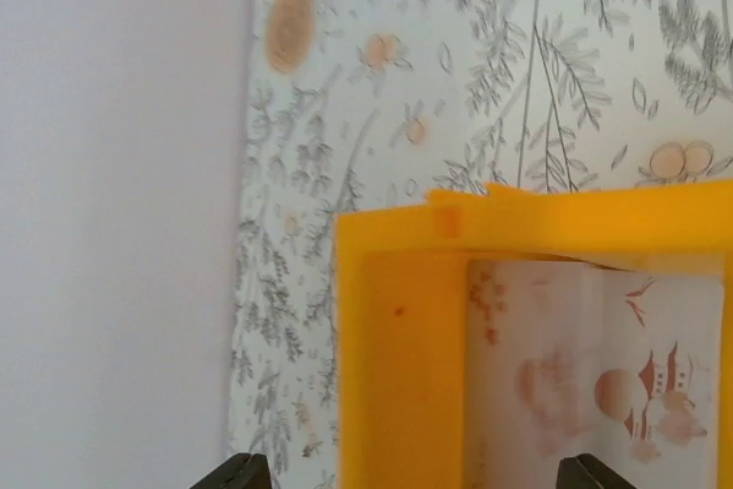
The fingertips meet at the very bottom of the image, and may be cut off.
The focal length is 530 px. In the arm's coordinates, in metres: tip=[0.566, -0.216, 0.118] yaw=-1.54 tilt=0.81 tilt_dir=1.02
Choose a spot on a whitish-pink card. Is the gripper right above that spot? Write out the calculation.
Whitish-pink card: pixel (595, 392)
Going straight down, the gripper lands at: (548, 425)
Gap right in the picture ≈ 0.012 m
Gap up in the picture ≈ 0.009 m
Picture right, in the arm's axes = (cos(yaw), sin(yaw)) = (cos(-1.54), sin(-1.54)) = (0.031, -1.000)
Picture up, in the arm's axes = (-sin(yaw), cos(yaw)) = (1.000, 0.031)
Move = gap right * picture right + gap up * picture up = 0.012 * (0.031, -1.000) + 0.009 * (1.000, 0.031) = (0.009, -0.012) m
Goal = tip + move = (0.566, -0.216) + (0.009, -0.012) = (0.575, -0.228) m
Distance to move = sqrt(0.009^2 + (-0.012)^2) = 0.015 m
Lined up (within 0.02 m)? 0.015 < 0.02, so yes
